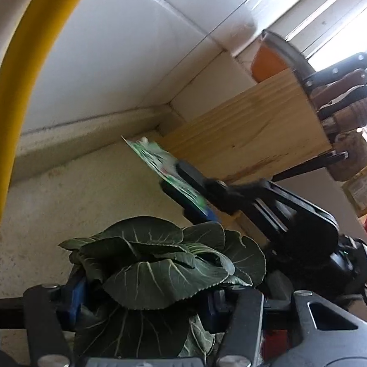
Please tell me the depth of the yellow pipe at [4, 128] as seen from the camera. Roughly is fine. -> Relative to the camera, the yellow pipe at [4, 128] sits at a depth of 12 centimeters.
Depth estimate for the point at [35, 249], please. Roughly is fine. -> The distance from the camera to the point at [35, 249] is 19 centimeters.
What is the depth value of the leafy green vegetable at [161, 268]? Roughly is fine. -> By my estimate, the leafy green vegetable at [161, 268] is 10 centimeters from the camera.
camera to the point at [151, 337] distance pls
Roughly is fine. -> Along the camera's viewing axis, the point at [151, 337] is 10 centimeters out.
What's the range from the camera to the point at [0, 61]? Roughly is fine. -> The point at [0, 61] is at a depth of 11 centimeters.
